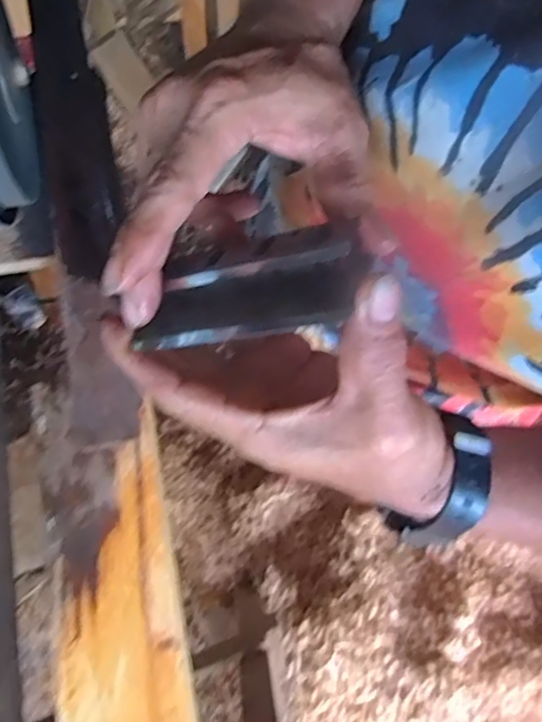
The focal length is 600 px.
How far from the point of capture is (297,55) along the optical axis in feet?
0.83

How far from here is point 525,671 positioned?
1118mm

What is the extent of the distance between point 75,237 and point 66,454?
0.619 ft

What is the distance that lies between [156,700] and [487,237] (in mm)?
434

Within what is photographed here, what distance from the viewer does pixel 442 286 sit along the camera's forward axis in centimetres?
29.1

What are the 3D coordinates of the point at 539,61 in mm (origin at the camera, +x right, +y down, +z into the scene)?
(92, -105, 198)

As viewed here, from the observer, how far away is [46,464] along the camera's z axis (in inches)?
20.76

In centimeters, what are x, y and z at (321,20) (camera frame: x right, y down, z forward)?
(2.4, -16.9, 27.5)

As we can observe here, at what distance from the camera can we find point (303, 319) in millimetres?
234

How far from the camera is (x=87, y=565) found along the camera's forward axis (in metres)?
0.51

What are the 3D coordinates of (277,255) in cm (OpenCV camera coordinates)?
(0.2, -4.7, 24.6)

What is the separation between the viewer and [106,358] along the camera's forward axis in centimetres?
48.0

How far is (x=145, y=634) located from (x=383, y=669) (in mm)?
693

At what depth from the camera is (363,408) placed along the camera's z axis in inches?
9.54

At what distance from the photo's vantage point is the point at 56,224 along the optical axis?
0.50 m
